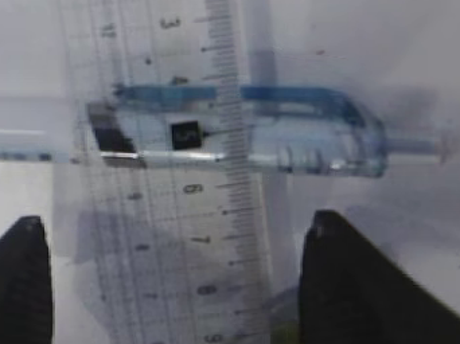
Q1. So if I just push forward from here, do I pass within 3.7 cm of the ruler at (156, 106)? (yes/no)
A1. yes

